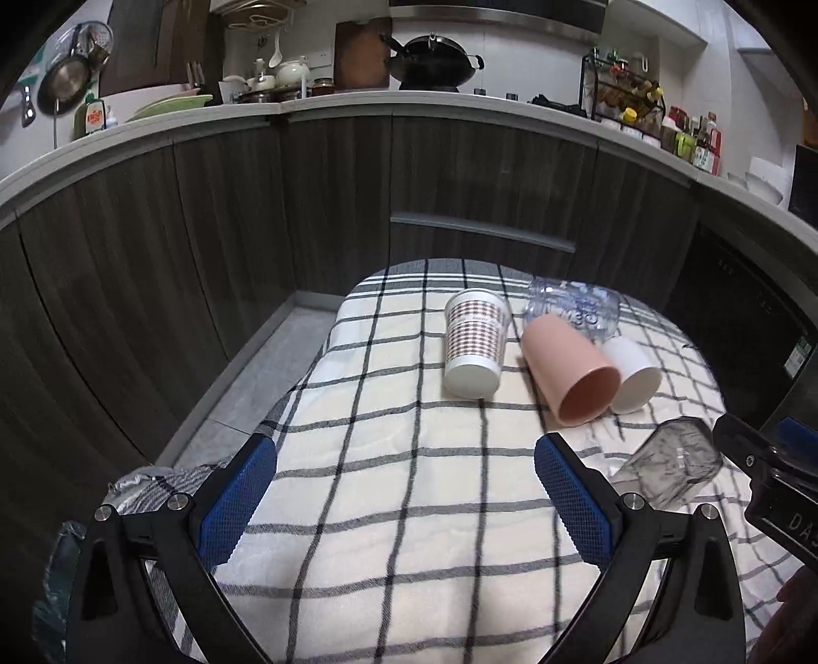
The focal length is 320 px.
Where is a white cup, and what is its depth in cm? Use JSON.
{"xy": [640, 374], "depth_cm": 24.2}
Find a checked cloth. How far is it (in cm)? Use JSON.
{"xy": [404, 533], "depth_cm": 19.0}
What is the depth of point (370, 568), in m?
0.168
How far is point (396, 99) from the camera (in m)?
0.667
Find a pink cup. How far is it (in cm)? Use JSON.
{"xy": [594, 386], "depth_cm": 26.5}
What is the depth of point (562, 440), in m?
0.098
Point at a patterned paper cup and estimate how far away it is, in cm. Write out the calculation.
Location: (478, 316)
Edge pixels: (445, 343), (505, 344)
Span in the image = √((505 − 445)² + (344 − 343)²) = 60 px
Actual span ≈ 5.6 cm
Distance = focal length × actual span ÷ span in the image = 320 × 5.6 ÷ 60 = 29.9 cm
